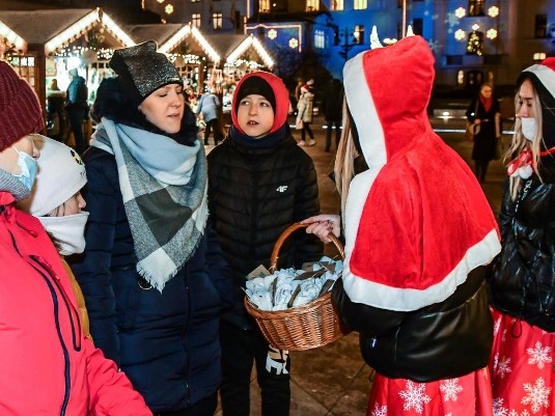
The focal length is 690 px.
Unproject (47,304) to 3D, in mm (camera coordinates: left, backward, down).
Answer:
(540, -1599, 226)

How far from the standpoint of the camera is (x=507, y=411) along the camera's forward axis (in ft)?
9.66

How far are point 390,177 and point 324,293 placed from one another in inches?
29.5

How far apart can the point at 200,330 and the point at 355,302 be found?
36.1 inches

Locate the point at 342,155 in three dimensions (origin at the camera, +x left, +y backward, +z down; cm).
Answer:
(-23, -244, -19)

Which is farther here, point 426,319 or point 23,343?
point 426,319

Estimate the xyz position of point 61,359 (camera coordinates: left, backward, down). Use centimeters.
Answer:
(51, -161, 36)

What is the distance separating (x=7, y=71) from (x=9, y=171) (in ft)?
0.83

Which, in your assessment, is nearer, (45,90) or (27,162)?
(27,162)

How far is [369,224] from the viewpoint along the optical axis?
2.12 meters

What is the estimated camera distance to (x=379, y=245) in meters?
2.12

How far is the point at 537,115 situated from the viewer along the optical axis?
3.11 meters

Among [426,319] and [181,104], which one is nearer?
[426,319]

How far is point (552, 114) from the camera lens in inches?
121

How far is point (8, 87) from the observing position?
5.37 feet

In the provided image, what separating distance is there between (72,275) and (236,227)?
1265 millimetres

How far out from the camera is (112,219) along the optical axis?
103 inches

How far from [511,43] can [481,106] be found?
4846cm

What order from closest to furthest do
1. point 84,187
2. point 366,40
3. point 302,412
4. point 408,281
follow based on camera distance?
point 408,281 → point 84,187 → point 302,412 → point 366,40

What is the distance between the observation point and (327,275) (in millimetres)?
2890

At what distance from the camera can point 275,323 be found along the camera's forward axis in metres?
2.66

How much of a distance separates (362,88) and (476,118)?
10714 mm

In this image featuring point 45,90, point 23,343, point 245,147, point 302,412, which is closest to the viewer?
point 23,343
